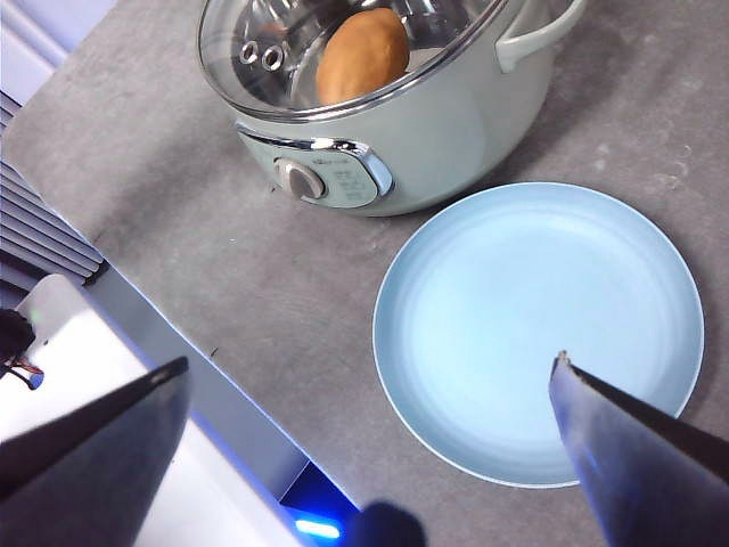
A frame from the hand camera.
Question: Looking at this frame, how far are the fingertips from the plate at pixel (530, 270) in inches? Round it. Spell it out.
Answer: Ten inches

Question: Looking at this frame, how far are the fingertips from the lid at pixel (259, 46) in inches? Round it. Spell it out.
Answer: Fourteen inches

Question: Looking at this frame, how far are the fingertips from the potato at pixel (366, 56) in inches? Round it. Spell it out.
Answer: Eleven inches

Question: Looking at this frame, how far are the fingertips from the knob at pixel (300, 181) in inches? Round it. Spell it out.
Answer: Ten inches

